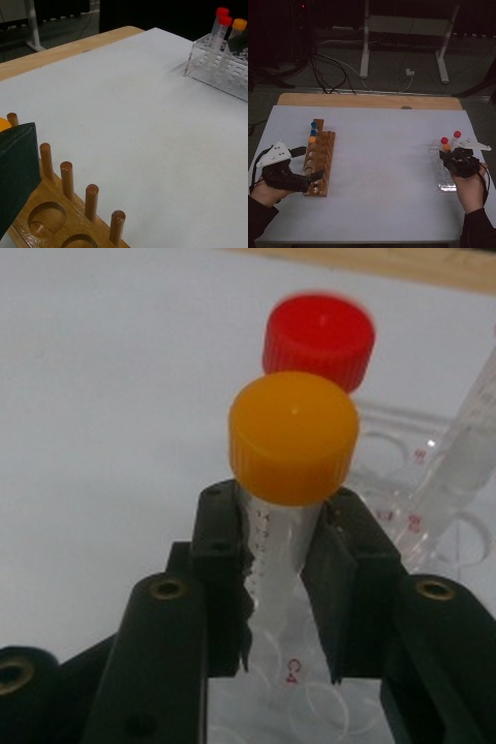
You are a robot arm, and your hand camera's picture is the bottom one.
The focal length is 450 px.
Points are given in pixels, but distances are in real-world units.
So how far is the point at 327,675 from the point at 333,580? About 8.7 centimeters, straight-line.
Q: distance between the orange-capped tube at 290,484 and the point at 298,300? approx 4.7 centimeters
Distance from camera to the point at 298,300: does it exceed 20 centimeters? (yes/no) No
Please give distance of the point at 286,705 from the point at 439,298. About 28.3 centimeters.
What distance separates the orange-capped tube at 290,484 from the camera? I'd say 5.8 centimeters.
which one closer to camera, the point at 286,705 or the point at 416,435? The point at 286,705 is nearer the lens.
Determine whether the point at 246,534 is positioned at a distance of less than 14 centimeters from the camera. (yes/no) Yes
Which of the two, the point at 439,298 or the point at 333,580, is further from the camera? That's the point at 439,298.
